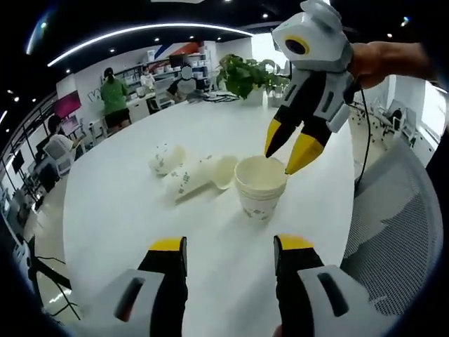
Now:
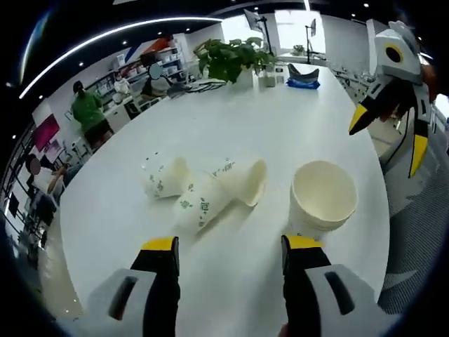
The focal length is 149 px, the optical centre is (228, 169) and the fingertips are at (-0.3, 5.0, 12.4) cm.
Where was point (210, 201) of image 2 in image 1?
[191, 176]
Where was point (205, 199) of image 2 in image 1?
[188, 174]
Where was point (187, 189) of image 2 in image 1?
[178, 165]
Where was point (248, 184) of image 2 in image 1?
[220, 171]
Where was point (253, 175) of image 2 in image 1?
[226, 166]
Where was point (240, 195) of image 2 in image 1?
[213, 179]
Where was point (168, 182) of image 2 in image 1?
[168, 161]
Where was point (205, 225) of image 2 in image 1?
[184, 194]
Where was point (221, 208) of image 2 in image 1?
[199, 185]
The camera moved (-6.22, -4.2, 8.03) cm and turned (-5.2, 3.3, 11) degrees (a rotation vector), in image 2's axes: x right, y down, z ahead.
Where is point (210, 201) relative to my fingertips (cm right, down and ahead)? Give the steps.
In image 1: (191, 176)
Lens distortion: small
Corrected for the turn = (191, 176) rotated by (5.2, -3.3, -11) degrees = (183, 170)
Disparity in y = 170 - 201 = -31 px
Pixels from centre = 170 - 169 = 1 px
Depth = (focal length × move down - pixels from centre × move ahead) / disparity = (149 × (-4.2) - 1 × 8.03) / (-31) = (-625.8 - 8.03) / (-31) = -633.83 / (-31) = 20.4 cm
Right of the camera ≈ -2.5 cm
Down from the camera ≈ 4.6 cm
From the fingertips = (right, down, depth) - fingertips = (-2.5, 4.6, 20.4) - (-0.3, 5.0, 12.4) = (-2.2, -0.4, 8.0) cm
Would the fingertips close on that exact spot? no
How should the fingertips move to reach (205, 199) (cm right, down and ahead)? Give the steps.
In image 1: (188, 174)
Lens distortion: small
Corrected for the turn = (188, 174) rotated by (5.2, -3.3, -11) degrees = (179, 169)
Disparity in y = 169 - 199 = -30 px
Pixels from centre = 169 - 169 = 0 px
Depth = (focal length × move down - pixels from centre × move ahead) / disparity = (149 × (-4.2) - 0 × 8.03) / (-30) = (-625.8 - 0) / (-30) = -625.8 / (-30) = 20.9 cm
Right of the camera = (x - centre x) × depth / focal length = (205 - 228) × 20.9 / 149 = -3.2 cm
Down from the camera = (y - centre y) × depth / focal length = (199 - 169) × 20.9 / 149 = 4.2 cm
From the fingertips = (right, down, depth) - fingertips = (-3.2, 4.2, 20.9) - (-0.3, 5.0, 12.4) = (-2.9, -0.8, 8.5) cm
Would the fingertips close on that exact spot? no
